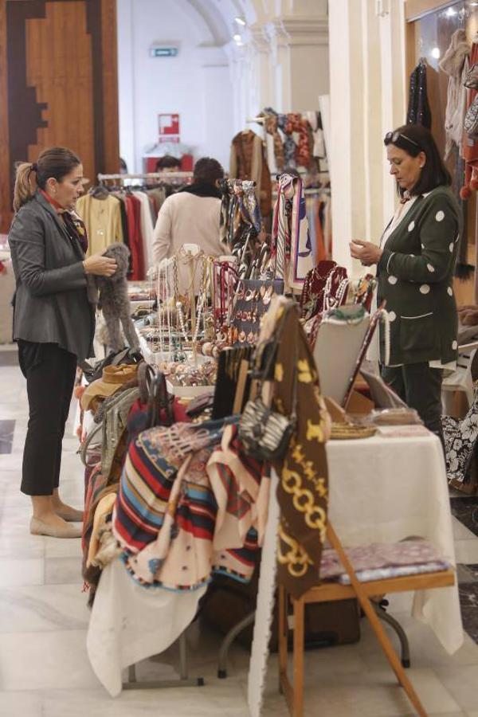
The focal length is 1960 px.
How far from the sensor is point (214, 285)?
8.15 meters

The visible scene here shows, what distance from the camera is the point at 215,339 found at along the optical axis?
8002mm

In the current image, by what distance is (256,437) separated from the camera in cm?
518

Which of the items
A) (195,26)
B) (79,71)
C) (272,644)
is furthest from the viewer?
(195,26)

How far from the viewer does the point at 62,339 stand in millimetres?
7906

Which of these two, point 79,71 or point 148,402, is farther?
point 79,71

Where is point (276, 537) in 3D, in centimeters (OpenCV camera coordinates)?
(10, 49, 536)

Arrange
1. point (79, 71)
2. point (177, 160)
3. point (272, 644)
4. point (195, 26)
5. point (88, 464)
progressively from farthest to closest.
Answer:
point (195, 26), point (177, 160), point (79, 71), point (88, 464), point (272, 644)

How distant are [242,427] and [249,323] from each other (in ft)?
6.63

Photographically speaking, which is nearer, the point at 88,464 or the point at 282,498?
the point at 282,498

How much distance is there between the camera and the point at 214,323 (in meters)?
8.12

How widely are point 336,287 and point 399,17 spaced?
15.9 ft

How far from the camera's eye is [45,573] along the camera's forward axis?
771 cm

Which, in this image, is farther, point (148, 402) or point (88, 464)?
point (88, 464)

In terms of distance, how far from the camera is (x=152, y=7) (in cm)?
3568

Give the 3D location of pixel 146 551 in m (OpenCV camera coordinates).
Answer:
(-0.27, 0.55, 5.62)

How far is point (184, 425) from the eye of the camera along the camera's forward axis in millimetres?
5807

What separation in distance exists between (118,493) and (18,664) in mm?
744

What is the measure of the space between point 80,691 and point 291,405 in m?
1.33

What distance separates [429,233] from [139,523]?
230cm

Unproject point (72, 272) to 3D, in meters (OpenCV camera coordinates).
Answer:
(-0.67, -0.34, 7.89)

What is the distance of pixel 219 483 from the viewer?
5596 millimetres

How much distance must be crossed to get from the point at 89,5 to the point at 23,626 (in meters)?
12.5
